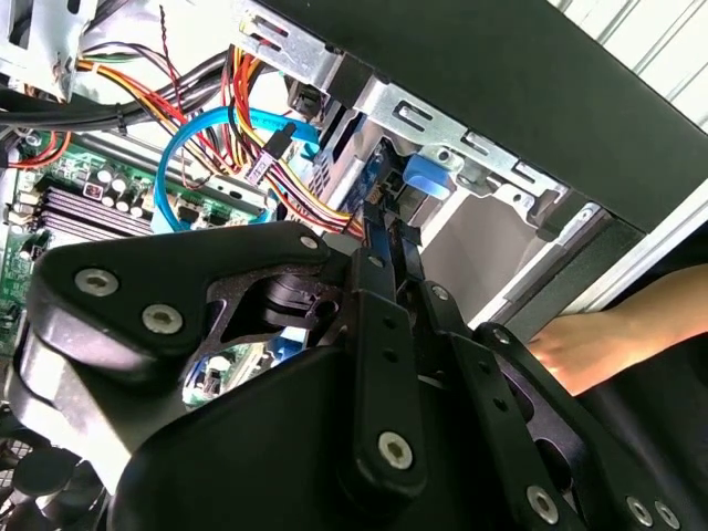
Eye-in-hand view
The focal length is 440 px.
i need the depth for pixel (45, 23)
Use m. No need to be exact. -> Approx. 0.20 m
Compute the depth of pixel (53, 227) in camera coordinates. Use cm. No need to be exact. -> Approx. 30 cm
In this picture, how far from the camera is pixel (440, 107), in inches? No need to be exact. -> Approx. 5 in
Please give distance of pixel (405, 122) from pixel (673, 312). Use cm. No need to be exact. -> Approx. 47 cm
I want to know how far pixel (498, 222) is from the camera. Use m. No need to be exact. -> Approx. 0.23 m
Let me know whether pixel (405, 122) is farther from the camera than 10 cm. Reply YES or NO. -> YES
